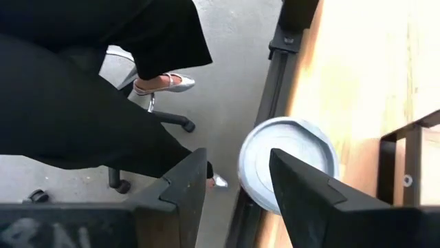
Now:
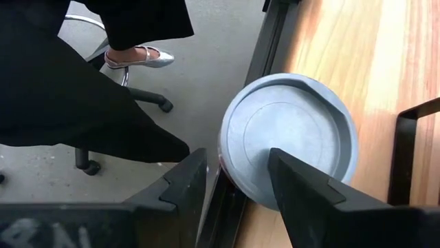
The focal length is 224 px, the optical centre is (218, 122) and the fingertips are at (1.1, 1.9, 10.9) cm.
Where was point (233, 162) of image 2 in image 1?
[249, 182]
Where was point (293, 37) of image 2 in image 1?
[292, 82]
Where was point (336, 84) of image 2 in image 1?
[328, 116]
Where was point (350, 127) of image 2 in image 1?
[333, 154]
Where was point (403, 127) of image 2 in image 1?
[386, 149]
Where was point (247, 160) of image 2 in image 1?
[259, 182]
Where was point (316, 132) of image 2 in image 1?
[309, 158]
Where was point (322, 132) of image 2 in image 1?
[314, 158]
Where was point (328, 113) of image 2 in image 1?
[317, 142]
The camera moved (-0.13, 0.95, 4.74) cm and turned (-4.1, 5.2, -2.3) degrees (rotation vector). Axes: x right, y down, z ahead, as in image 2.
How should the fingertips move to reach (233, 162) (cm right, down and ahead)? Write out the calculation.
Match in image 1: (249, 182)
Lens distortion: small
Without the rotation = (249, 182) rotated by (4.1, -5.2, 2.3) degrees = (226, 165)
Shift in x = 226 − 233 = -7 px, too small to triangulate
Depth ≈ 10.0 cm
Right of the camera = (x − centre x) × depth ÷ focal length = (233 − 218) × 10.0 ÷ 224 = 0.7 cm
Down from the camera = (y − centre y) × depth ÷ focal length = (162 − 122) × 10.0 ÷ 224 = 1.8 cm
From the fingertips = (right, down, depth) − fingertips = (0.7, 1.8, 10.0) − (1.1, 1.9, 10.9) = (-0.4, -0.1, -0.9) cm
Between the fingers? yes
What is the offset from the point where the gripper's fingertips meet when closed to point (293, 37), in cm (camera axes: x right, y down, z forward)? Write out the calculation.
Match in image 1: (292, 82)
Lens distortion: small
Without the rotation = (292, 82) rotated by (4.1, -5.2, 2.3) degrees = (273, 69)
Shift in y = 69 − 37 = 32 px
Pixels from centre = 69 − 122 = -53 px
Depth = (focal length × move down − pixels from centre × move ahead) ÷ shift = (224 × 0.95 − (-53) × 4.74) ÷ 32 = (212.8 − (-251.22)) ÷ 32 = 464.02 ÷ 32 = 14.5 cm
Right of the camera = (x − centre x) × depth ÷ focal length = (293 − 218) × 14.5 ÷ 224 = 4.9 cm
Down from the camera = (y − centre y) × depth ÷ focal length = (37 − 122) × 14.5 ÷ 224 = -5.5 cm
From the fingertips = (right, down, depth) − fingertips = (4.9, -5.5, 14.5) − (1.1, 1.9, 10.9) = (3.8, -7.4, 3.6) cm
Between the fingers? no
